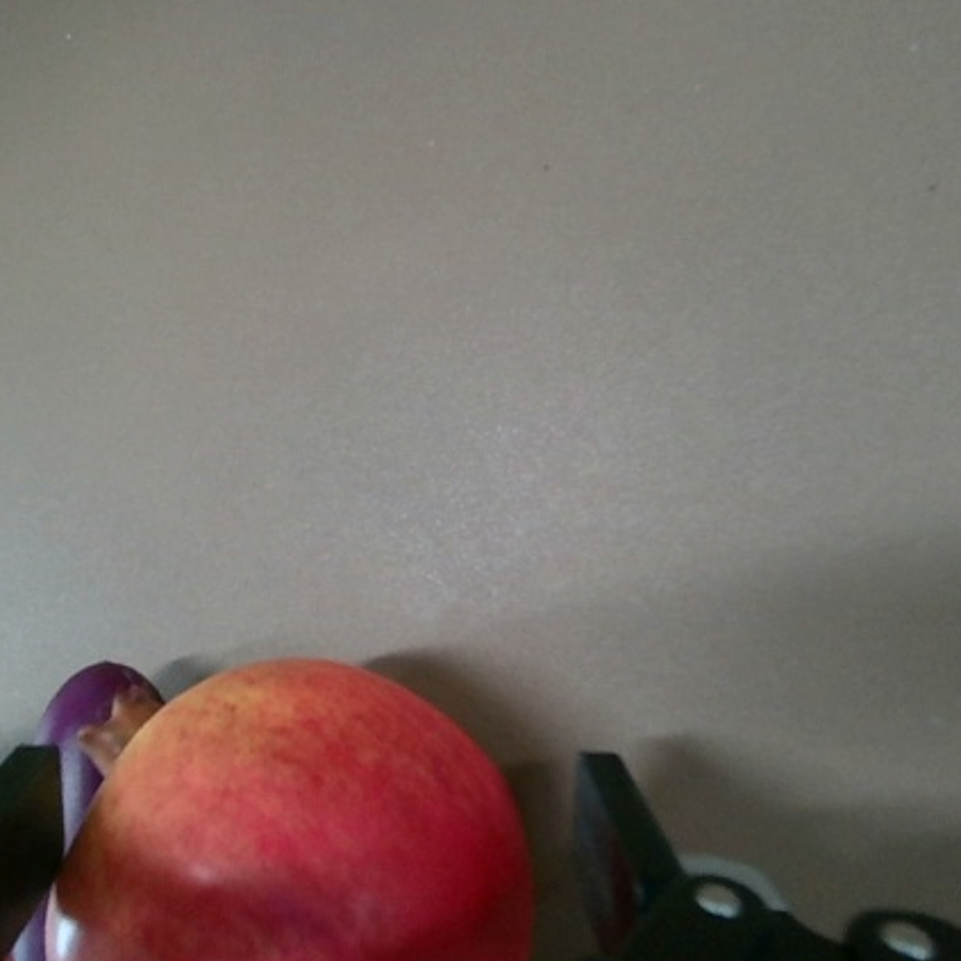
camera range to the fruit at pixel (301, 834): 12.1 cm
